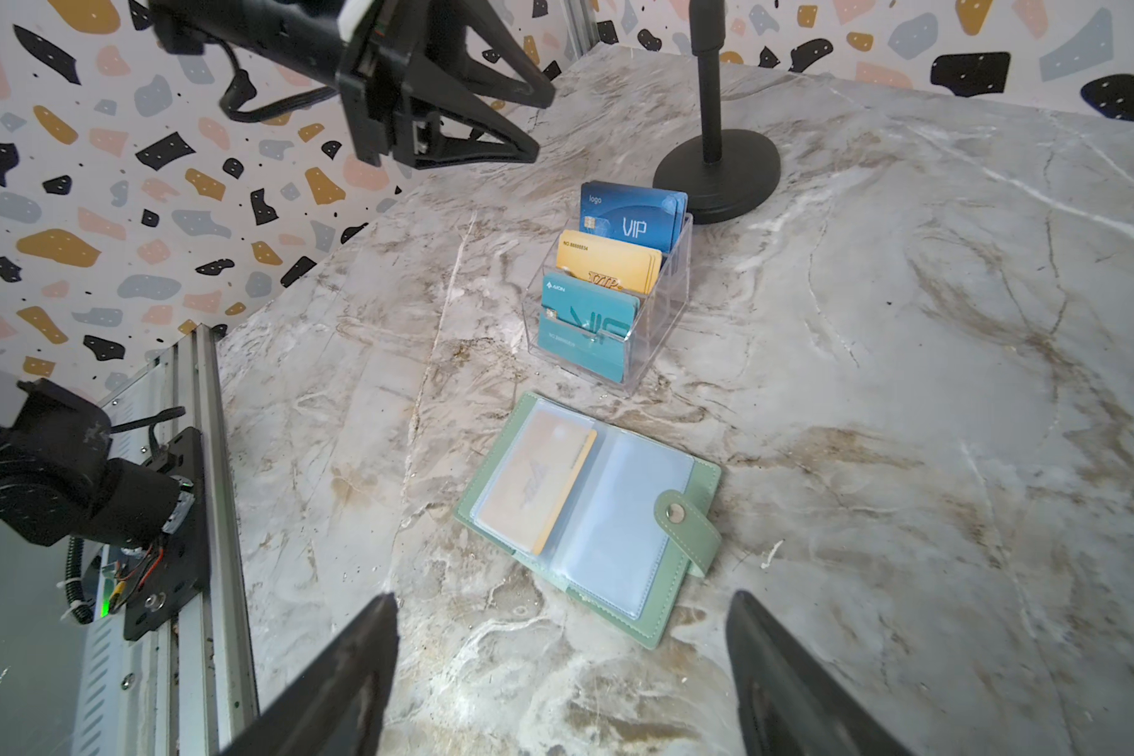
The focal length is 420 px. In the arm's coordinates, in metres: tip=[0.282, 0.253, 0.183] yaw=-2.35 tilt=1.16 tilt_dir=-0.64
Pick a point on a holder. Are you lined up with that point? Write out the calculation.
Holder: at (661, 308)
Going straight down, the gripper lands at: (659, 679)
Offset right in the image ≈ 0.039 m
Offset up in the image ≈ 0.208 m
Image right, in the arm's axes = (cos(yaw), sin(yaw)) = (cos(-2.35), sin(-2.35)) = (-0.703, -0.711)
Image up, in the arm's axes = (-sin(yaw), cos(yaw)) = (0.711, -0.703)
Move = offset right · image right + offset up · image up = 0.039 · (-0.703, -0.711) + 0.208 · (0.711, -0.703) = (0.120, -0.174) m
New position = tip + move = (0.282, 0.253) + (0.120, -0.174) = (0.402, 0.079) m
Distance to move = √(0.120² + (-0.174)²) = 0.211 m
Lined up (within 0.02 m)? 0.211 ≥ 0.02, so no
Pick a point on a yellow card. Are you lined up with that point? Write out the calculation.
Yellow card: at (611, 263)
Going straight down, the gripper lands at: (659, 679)
Offset right in the image ≈ 0.009 m (as if seen from straight overhead; perspective puts the point's pixel left of the landing spot)
Offset up in the image ≈ 0.238 m
Image right, in the arm's axes = (cos(yaw), sin(yaw)) = (cos(-2.35), sin(-2.35)) = (-0.703, -0.711)
Image up, in the arm's axes = (-sin(yaw), cos(yaw)) = (0.711, -0.703)
Move = offset right · image right + offset up · image up = 0.009 · (-0.703, -0.711) + 0.238 · (0.711, -0.703) = (0.163, -0.174) m
New position = tip + move = (0.282, 0.253) + (0.163, -0.174) = (0.445, 0.079) m
Distance to move = √(0.163² + (-0.174)²) = 0.238 m
Lined up (within 0.02 m)? 0.238 ≥ 0.02, so no
